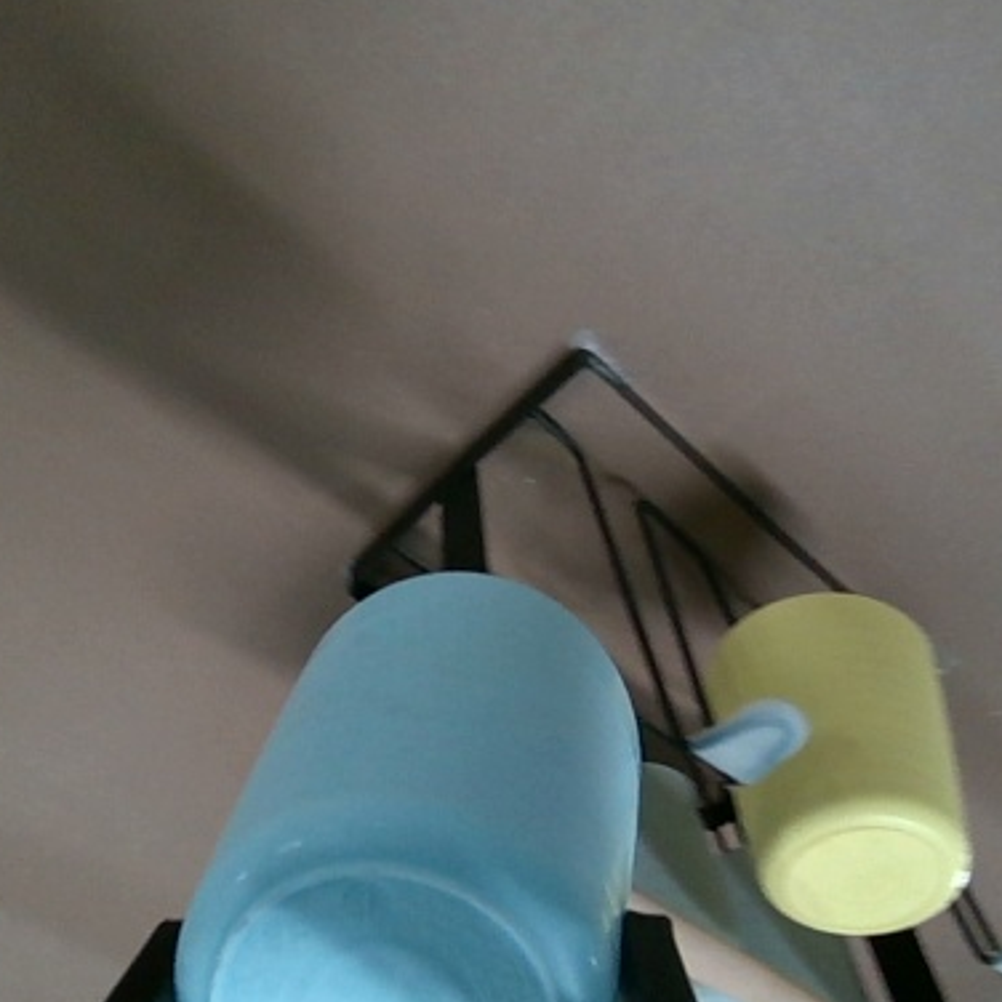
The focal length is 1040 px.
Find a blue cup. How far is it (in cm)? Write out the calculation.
Location: (398, 960)
Endpoints: (213, 861), (621, 909)
Span in pixels = sqrt((621 - 213)**2 + (909 - 861)**2) = 411 px
Actual span ~ 5.2 cm
Depth = focal length * actual span / span in pixels = 1040 * 5.2 / 411 = 13.2 cm
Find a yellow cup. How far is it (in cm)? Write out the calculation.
Location: (859, 838)
Endpoints: (800, 598), (886, 931)
Span in pixels = sqrt((886 - 800)**2 + (931 - 598)**2) = 344 px
Actual span ~ 10.4 cm
Depth = focal length * actual span / span in pixels = 1040 * 10.4 / 344 = 31.4 cm
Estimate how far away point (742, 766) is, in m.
0.300
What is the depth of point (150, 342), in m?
0.351
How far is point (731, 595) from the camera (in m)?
0.432
